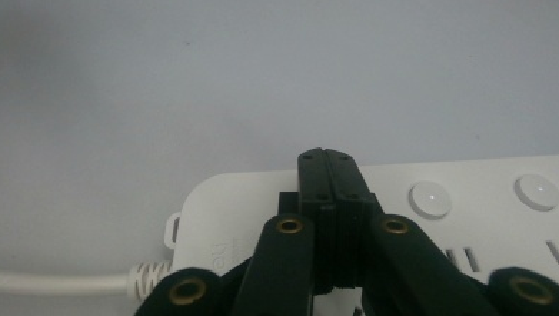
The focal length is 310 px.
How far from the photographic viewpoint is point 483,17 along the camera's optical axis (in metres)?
0.26

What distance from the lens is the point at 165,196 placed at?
0.475 ft

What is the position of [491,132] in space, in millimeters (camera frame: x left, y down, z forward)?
(-122, -15, 175)

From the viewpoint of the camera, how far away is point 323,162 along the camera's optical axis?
9.4 centimetres

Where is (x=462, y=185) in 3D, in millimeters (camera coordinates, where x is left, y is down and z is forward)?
(-72, 11, 120)

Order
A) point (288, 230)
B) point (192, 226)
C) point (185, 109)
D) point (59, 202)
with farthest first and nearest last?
point (185, 109) > point (59, 202) > point (192, 226) > point (288, 230)

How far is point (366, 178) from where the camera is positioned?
0.12m

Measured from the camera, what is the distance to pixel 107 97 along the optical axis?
182 millimetres

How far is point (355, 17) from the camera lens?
24.7 centimetres

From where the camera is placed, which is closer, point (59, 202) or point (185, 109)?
point (59, 202)

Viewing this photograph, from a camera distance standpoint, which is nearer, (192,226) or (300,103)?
(192,226)

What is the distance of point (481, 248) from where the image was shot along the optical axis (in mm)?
105

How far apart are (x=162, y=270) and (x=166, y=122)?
8.9 cm

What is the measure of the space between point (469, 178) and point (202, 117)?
0.439 ft

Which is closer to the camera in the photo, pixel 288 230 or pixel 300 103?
pixel 288 230

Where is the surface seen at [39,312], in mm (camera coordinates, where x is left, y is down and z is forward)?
(87, 56, 115)

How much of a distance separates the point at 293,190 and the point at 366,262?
0.125 feet

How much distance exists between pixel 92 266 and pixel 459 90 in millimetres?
222

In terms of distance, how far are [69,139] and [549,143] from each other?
26.3 centimetres

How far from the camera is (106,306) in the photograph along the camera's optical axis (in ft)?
0.38

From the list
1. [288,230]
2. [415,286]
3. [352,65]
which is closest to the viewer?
[415,286]

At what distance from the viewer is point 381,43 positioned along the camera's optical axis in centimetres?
22.6

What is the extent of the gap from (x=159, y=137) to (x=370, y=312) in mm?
135
